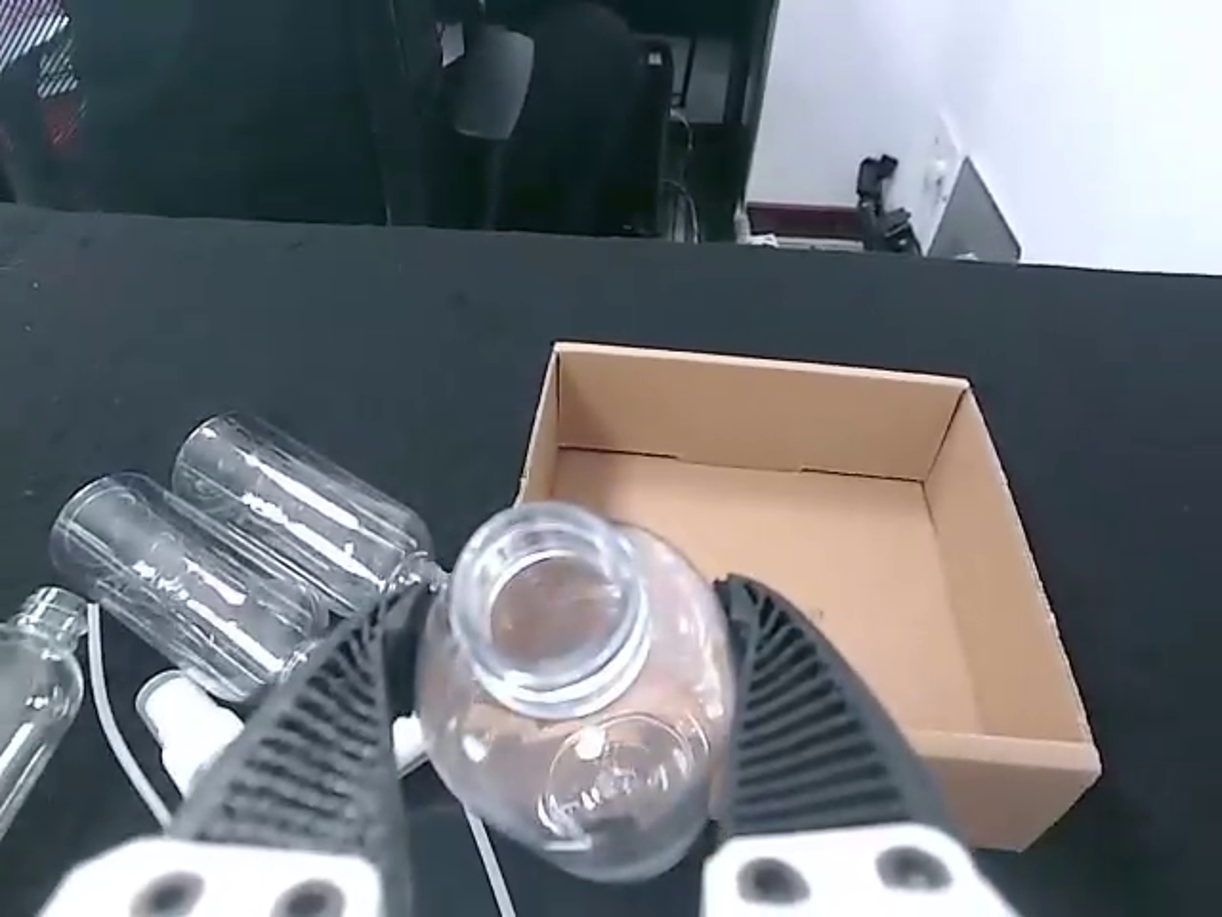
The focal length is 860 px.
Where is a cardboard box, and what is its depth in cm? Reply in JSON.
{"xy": [837, 486], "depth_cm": 32.3}
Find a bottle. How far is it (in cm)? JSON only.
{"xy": [575, 677], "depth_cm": 10.8}
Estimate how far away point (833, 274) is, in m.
0.42
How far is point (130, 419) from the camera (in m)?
0.35
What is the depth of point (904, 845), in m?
0.08
